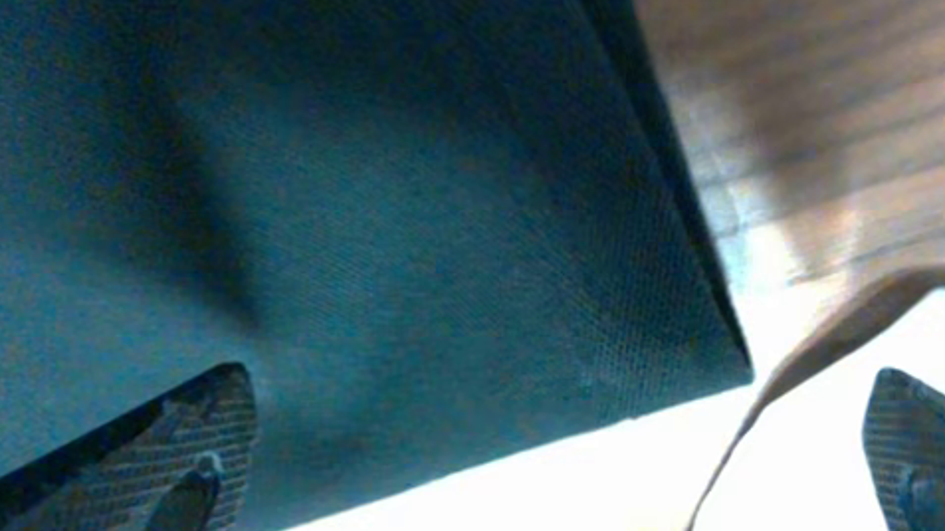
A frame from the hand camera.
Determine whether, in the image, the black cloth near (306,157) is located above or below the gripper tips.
above
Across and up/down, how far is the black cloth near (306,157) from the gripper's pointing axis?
1.4 in to the left, 1.4 in up
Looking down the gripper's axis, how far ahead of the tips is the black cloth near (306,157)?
around 0.6 in
